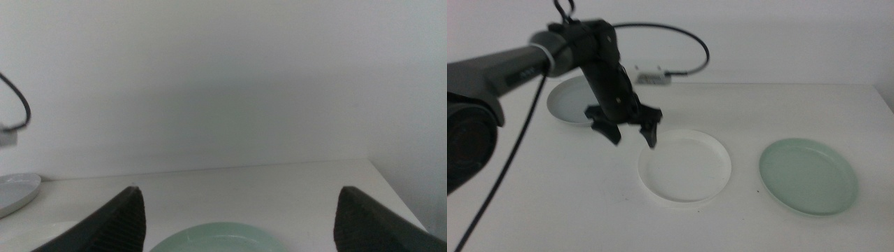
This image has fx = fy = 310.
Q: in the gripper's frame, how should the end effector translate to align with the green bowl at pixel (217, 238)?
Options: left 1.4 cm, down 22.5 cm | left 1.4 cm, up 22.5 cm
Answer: left 1.4 cm, down 22.5 cm
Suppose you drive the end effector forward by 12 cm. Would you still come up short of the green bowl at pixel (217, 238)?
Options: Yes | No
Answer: Yes
